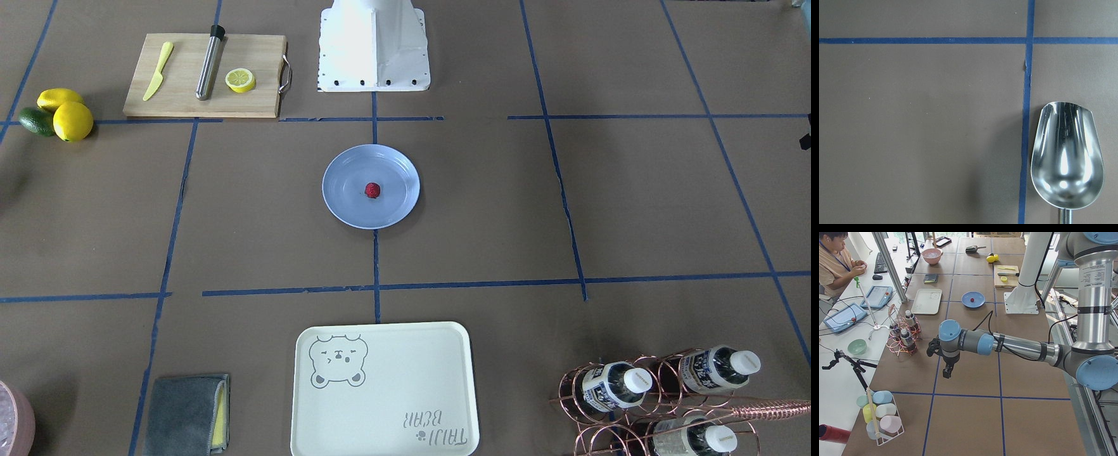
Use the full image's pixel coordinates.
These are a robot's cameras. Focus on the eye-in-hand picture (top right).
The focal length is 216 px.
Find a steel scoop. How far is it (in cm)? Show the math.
Pixel: (1066, 158)
Endpoints: (1031, 162), (1103, 162)
Size in the image = 1103 - 1031 = 72 px
Real size ≈ 9.9 cm
Distance from the camera = focal length * real size / size in the image = 216 * 9.9 / 72 = 29.7 cm
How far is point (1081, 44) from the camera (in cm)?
31.9
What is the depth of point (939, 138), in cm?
35.0
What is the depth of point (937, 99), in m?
0.347
